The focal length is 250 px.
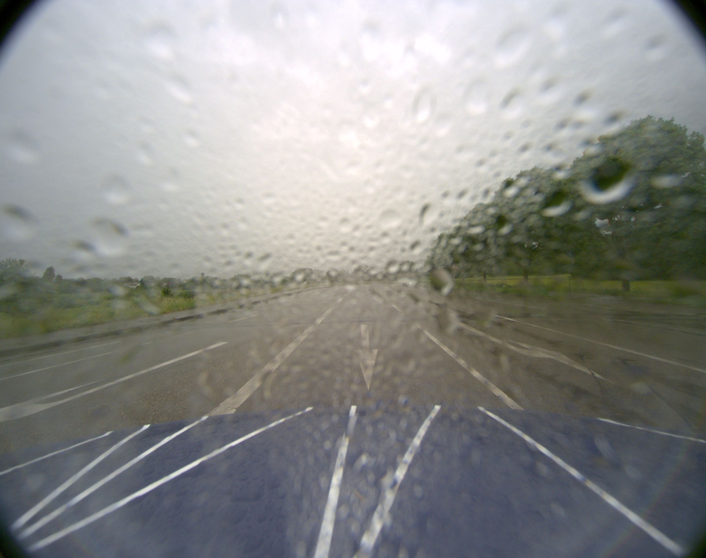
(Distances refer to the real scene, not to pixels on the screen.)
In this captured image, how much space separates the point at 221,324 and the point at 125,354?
394 cm

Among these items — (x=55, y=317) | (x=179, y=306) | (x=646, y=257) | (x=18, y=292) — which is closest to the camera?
(x=55, y=317)

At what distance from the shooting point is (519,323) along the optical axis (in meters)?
8.12

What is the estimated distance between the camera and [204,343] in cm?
723

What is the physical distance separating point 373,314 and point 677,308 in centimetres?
1345

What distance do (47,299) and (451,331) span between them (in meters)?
45.6

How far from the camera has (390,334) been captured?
736 cm

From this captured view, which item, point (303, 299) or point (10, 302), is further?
point (10, 302)

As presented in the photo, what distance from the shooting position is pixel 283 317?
38.0 feet

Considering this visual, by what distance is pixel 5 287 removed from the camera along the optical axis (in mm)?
27257

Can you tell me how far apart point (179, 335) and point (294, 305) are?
27.8 feet

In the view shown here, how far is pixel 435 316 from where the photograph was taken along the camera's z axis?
398 inches

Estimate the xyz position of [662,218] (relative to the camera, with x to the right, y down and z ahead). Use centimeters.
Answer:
(1789, -370, 1441)

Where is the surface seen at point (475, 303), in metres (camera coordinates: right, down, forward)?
(7.21, 1.28, 14.75)

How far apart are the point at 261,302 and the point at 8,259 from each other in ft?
109

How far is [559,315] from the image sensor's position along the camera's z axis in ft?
32.3

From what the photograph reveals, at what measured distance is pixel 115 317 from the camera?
11.8m

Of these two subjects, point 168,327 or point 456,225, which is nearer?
point 168,327

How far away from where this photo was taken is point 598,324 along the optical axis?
26.1 ft

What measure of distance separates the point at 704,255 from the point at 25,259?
285 feet

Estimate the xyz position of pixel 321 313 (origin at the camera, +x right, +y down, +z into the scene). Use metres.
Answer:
(-1.63, 1.57, 12.32)

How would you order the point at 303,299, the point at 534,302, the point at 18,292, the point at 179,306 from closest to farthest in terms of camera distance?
the point at 179,306
the point at 534,302
the point at 303,299
the point at 18,292

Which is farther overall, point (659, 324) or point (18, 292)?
point (18, 292)
